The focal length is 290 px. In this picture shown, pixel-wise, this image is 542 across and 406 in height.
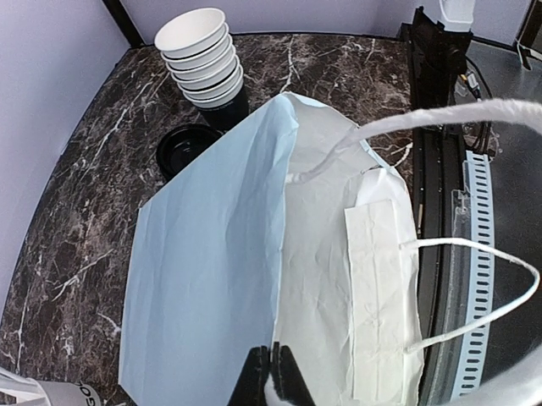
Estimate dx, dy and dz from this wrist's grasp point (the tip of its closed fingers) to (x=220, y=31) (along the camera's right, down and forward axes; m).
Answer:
(-0.051, -0.246, 0.190)

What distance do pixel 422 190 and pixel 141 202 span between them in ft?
1.39

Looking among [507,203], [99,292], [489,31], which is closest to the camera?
[507,203]

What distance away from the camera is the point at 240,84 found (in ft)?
1.20

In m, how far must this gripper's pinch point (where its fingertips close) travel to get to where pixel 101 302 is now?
0.40

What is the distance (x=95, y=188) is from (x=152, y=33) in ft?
1.68

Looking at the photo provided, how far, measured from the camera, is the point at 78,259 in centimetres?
42.7

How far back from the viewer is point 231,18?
619 millimetres

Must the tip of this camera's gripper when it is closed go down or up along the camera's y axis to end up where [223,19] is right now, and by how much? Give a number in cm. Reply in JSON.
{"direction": "up", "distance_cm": 26.3}

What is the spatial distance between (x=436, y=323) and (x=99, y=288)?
1.572 ft

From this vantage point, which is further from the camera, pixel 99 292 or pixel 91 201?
pixel 91 201

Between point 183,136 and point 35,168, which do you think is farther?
point 35,168

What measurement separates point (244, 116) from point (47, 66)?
507mm

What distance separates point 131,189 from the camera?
0.46 metres

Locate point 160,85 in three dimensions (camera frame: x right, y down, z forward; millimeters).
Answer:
(-222, -256, 561)

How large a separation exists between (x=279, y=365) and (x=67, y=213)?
1.817 feet

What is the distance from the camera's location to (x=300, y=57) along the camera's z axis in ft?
1.66

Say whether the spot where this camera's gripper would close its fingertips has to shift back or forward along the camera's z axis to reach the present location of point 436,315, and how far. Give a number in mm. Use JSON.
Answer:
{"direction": "forward", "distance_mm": 196}

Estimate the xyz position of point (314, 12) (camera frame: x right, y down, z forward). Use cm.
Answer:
(11.5, -43.5, 55.4)

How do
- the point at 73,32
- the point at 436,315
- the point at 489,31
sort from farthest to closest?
the point at 73,32 → the point at 489,31 → the point at 436,315

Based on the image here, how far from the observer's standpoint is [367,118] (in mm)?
420

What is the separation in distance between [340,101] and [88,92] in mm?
618

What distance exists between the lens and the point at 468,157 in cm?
35.5

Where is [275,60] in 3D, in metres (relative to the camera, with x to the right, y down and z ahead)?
(0.023, -0.278, 0.517)

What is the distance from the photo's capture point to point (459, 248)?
312 millimetres

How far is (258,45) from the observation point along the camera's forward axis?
0.55 m

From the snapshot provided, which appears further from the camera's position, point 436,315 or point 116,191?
point 116,191
